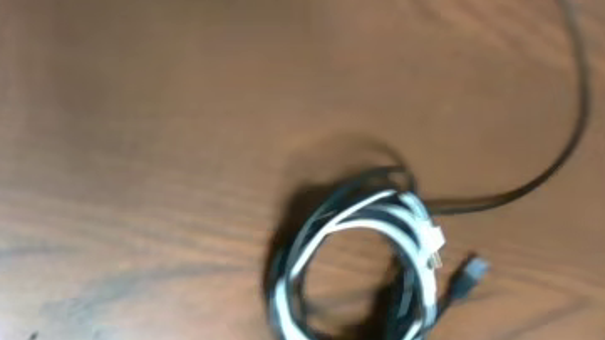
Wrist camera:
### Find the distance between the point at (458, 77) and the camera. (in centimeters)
About 38.1 centimeters from the camera.

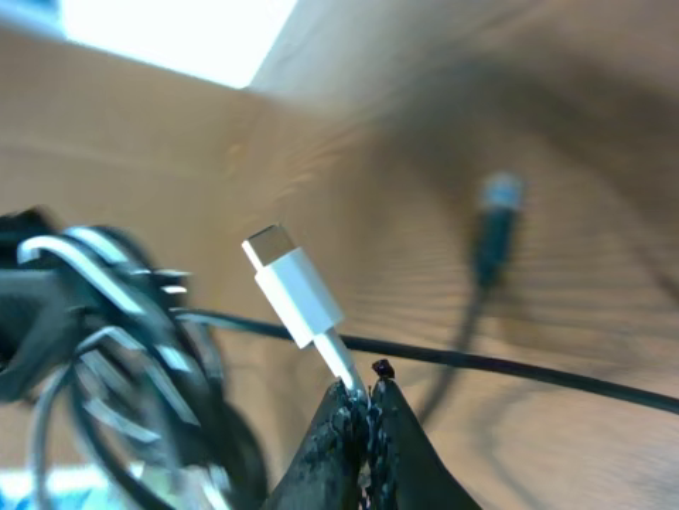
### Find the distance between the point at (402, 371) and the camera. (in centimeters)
About 31.3 centimeters from the camera.

